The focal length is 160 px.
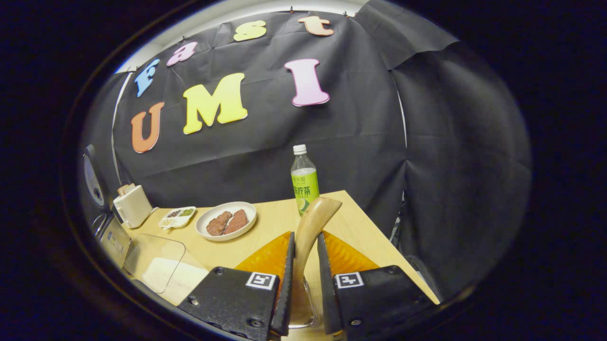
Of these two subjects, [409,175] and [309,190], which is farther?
[409,175]

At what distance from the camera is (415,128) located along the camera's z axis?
1.771 ft

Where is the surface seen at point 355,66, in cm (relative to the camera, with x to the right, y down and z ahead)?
(26.2, -60.9, 54.1)

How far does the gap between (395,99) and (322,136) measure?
0.447 metres

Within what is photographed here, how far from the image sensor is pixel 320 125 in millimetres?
637

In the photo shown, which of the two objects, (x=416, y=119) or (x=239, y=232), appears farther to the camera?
(x=416, y=119)

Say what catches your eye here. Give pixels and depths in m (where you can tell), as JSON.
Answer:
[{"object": "clear chopstick holder", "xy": [312, 319]}, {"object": "wooden spoon", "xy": [317, 210], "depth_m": 0.129}, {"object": "small divided dish", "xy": [177, 217], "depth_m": 0.409}, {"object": "green bottle", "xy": [304, 182], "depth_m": 0.355}, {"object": "white appliance", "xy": [133, 203]}]

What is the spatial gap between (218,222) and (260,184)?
12.75 inches

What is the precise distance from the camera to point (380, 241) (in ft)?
0.842

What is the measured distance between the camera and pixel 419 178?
587 mm

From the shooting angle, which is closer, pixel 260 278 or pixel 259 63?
pixel 260 278

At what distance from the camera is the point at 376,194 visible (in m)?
0.723

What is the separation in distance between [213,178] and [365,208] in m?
0.798

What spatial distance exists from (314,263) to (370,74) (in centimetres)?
86.8

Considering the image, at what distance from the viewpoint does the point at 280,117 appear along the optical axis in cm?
62.1

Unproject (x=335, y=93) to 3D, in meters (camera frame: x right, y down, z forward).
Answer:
(0.148, -0.417, 0.596)

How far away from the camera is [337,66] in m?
0.551

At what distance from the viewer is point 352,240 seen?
11.20 inches
